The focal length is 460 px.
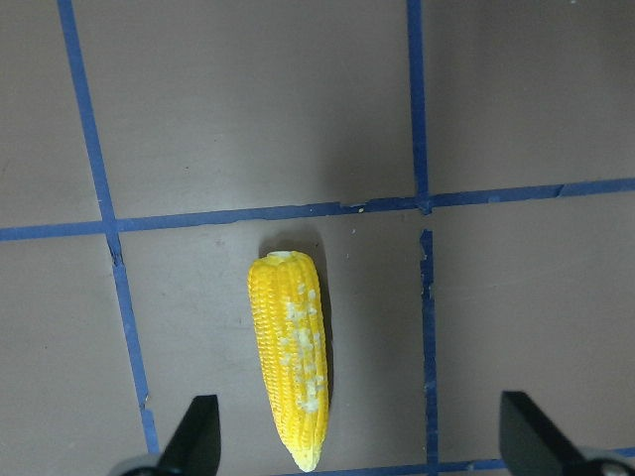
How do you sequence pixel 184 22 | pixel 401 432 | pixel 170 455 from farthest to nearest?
pixel 401 432
pixel 184 22
pixel 170 455

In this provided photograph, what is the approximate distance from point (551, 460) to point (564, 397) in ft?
1.076

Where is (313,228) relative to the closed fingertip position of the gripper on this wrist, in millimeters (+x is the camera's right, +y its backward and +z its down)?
(-18, -194, -66)

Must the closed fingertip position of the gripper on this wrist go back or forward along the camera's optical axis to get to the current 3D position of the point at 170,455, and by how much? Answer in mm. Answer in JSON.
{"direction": "back", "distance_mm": 48}

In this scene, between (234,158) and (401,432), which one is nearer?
(234,158)

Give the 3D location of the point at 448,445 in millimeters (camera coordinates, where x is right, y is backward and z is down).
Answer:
(113, -402, 180)

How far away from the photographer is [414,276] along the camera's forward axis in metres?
0.364

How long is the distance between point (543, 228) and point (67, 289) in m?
0.375

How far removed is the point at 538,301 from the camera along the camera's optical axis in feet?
1.215

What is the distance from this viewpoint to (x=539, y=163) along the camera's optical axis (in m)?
0.343

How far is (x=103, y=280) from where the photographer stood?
362 mm

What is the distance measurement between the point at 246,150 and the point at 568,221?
0.824 feet

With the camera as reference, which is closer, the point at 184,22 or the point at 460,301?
the point at 184,22

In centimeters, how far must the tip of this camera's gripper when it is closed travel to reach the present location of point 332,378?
23.2

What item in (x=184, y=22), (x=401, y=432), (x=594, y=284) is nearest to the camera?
(x=184, y=22)

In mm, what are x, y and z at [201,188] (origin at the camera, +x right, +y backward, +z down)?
(-89, -345, -38)

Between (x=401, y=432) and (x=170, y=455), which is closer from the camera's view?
(x=170, y=455)

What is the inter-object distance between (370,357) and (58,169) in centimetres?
28.3

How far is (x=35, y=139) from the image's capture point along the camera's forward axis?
0.335 metres

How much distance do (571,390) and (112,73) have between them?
44.1 centimetres

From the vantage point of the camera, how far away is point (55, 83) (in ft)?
1.070

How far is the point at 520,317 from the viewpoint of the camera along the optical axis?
373mm

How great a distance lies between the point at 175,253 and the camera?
35.8 centimetres

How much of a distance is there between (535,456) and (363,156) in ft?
0.823

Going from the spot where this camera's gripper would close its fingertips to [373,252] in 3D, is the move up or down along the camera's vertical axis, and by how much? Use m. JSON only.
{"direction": "up", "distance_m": 0.048}

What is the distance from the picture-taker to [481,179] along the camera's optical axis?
0.346 metres

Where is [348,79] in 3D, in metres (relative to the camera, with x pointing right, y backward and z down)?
(0.020, -0.327, -0.114)
